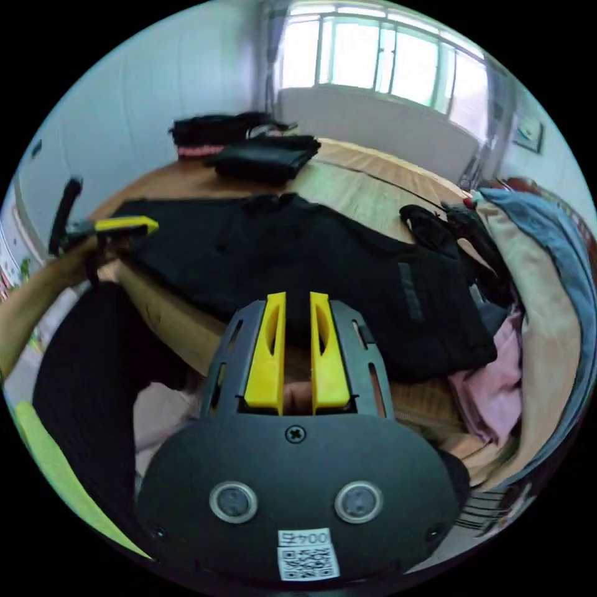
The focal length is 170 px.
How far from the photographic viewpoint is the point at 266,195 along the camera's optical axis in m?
0.33

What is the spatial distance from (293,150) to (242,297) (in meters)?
0.57

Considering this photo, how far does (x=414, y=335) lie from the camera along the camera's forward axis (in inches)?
7.85

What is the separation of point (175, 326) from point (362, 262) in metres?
0.31

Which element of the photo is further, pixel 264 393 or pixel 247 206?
pixel 247 206

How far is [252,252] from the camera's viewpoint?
265 millimetres

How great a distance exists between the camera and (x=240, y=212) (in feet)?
1.03

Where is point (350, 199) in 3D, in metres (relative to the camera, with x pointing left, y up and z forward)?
(-0.142, 0.295, 0.427)

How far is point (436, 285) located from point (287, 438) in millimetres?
316

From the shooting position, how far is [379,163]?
74.0 centimetres

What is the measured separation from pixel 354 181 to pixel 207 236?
53.0 cm

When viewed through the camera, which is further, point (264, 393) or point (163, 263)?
point (163, 263)

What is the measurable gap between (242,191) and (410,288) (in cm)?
48.7

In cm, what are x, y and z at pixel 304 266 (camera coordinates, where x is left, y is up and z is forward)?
(-0.6, 5.7, 25.5)

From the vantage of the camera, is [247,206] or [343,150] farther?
[343,150]

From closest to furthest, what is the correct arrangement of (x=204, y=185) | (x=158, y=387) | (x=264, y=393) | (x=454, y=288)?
(x=264, y=393), (x=454, y=288), (x=204, y=185), (x=158, y=387)

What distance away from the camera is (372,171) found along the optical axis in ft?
2.01

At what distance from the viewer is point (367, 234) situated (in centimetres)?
30.0

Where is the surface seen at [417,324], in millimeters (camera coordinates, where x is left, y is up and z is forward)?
(-162, -27, 207)

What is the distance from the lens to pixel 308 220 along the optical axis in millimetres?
303

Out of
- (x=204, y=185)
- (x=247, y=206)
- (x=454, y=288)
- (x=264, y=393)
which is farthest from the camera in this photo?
(x=204, y=185)

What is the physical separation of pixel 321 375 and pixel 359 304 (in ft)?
0.57

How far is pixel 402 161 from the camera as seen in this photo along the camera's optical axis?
3.037ft
